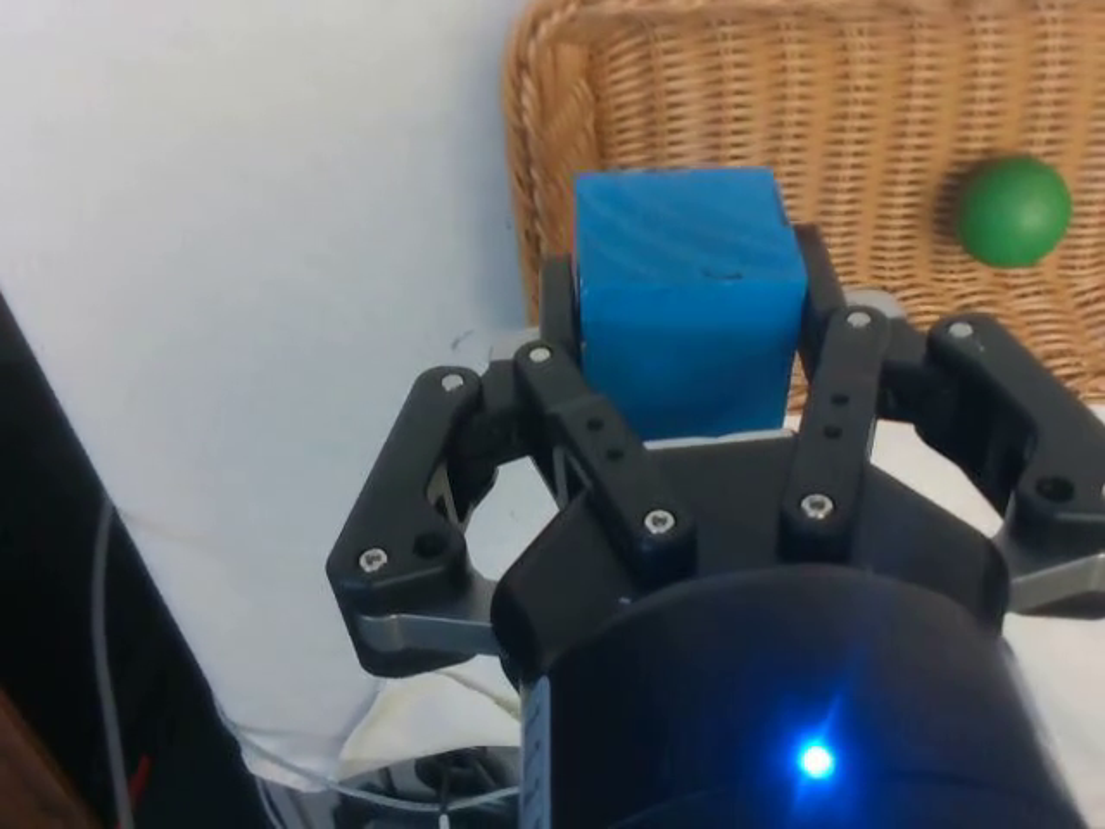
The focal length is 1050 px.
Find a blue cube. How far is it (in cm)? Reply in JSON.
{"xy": [689, 292], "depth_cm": 19.1}
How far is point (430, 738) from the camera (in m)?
0.742
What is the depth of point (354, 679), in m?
0.727
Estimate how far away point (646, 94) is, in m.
0.423
